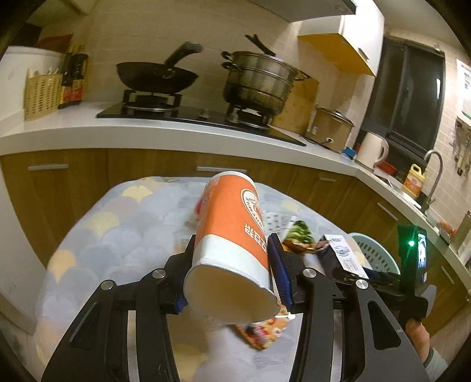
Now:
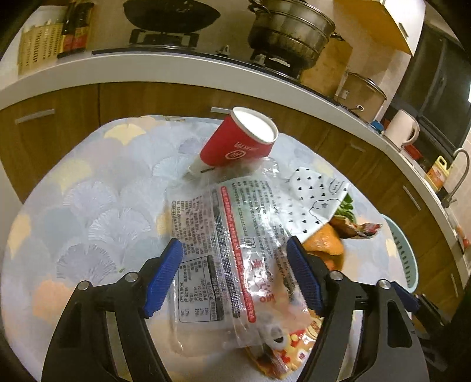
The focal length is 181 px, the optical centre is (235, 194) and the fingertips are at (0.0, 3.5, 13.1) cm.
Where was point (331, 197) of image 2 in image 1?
[283, 227]
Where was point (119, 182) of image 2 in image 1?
[141, 228]
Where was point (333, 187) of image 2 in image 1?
[284, 221]
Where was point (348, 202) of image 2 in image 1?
[303, 230]
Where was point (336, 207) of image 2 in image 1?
[286, 233]
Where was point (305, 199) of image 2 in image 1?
[265, 231]
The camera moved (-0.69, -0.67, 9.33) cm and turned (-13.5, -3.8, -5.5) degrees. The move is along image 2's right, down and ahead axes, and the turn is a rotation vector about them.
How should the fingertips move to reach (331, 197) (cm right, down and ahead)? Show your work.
Same point in image 1: (283, 227)
Lens distortion: too large to triangulate
Depth by eye ≈ 14.5 cm
Right of the camera ≈ 8.6 cm
Down from the camera ≈ 0.2 cm
From the fingertips = (right, down, depth) - fingertips = (8.6, 0.2, 14.5) - (0.0, 3.5, 13.1) = (8.6, -3.3, 1.4) cm
Would closing now pinch that exact spot? no
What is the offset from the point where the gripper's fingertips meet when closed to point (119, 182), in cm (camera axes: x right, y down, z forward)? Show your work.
Same point in image 1: (141, 228)
Lens distortion: too large to triangulate
Depth by eye ≈ 15.2 cm
Right of the camera ≈ -11.5 cm
Down from the camera ≈ -1.2 cm
From the fingertips = (right, down, depth) - fingertips = (-11.5, -1.2, 15.2) - (0.0, 3.5, 13.1) = (-11.5, -4.7, 2.1) cm
Would closing now pinch that exact spot? no
